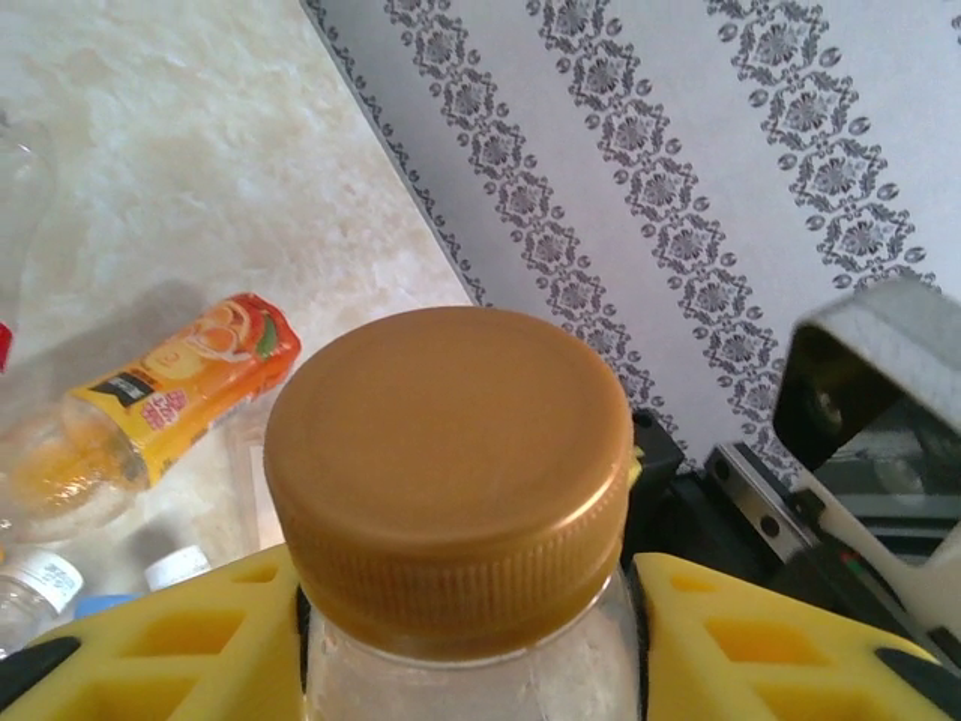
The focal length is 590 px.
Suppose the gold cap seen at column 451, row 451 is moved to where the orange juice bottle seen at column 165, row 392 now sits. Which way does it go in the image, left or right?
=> Left.
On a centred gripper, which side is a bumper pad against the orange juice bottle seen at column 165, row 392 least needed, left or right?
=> Right.
